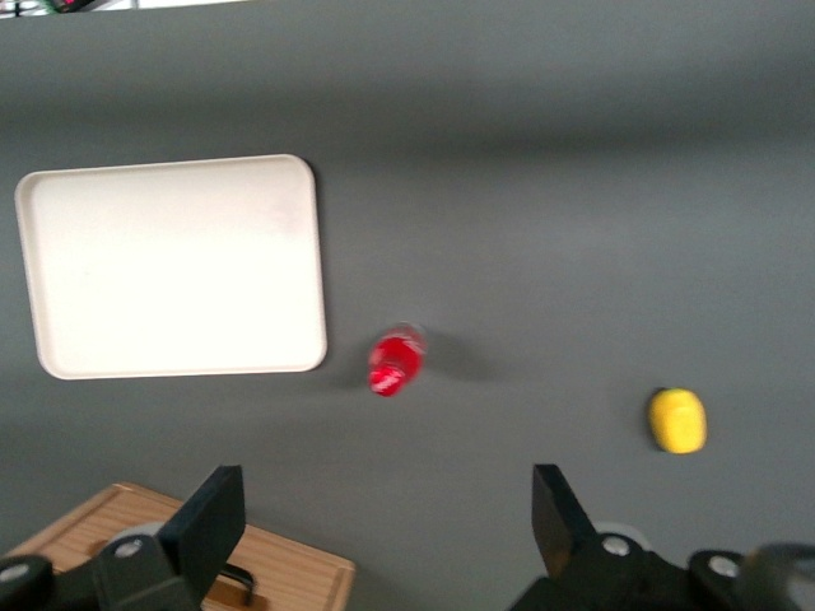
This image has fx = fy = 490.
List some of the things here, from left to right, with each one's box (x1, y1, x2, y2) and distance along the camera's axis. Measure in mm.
- wooden box: [10, 484, 355, 611]; 586 mm
- white rectangular tray: [17, 155, 326, 379]; 618 mm
- red bottle: [368, 323, 427, 397]; 463 mm
- yellow oval object: [649, 388, 707, 454]; 568 mm

